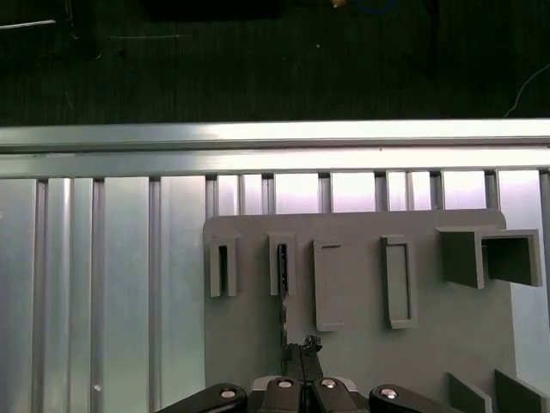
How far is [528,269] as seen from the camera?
19.6cm

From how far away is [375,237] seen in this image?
22.9cm

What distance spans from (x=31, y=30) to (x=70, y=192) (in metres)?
1.17

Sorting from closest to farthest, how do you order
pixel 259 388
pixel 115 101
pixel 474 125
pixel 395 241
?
1. pixel 259 388
2. pixel 395 241
3. pixel 474 125
4. pixel 115 101

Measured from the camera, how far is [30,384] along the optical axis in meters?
0.23

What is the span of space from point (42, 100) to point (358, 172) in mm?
1174

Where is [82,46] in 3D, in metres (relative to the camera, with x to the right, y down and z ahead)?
(-0.600, -0.517, 1.055)

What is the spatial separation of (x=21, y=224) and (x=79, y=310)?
2.83 inches

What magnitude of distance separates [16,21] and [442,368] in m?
1.43

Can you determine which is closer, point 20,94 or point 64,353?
point 64,353

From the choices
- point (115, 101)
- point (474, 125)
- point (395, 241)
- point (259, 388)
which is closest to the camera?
point (259, 388)

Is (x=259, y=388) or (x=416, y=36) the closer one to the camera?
(x=259, y=388)

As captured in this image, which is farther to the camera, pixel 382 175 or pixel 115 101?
pixel 115 101

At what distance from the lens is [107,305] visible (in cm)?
23.2

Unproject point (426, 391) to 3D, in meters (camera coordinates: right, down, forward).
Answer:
(0.102, 0.120, 0.224)

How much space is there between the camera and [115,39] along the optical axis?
105.5 cm

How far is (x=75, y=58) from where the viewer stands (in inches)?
41.49

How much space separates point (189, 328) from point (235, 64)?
983 mm

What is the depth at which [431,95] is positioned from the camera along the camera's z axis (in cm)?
106.3

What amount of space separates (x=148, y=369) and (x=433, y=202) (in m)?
0.23

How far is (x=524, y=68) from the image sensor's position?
1082mm

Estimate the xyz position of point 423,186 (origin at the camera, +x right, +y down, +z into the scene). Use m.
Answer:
(0.106, -0.018, 0.240)

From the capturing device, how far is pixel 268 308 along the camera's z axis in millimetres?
226
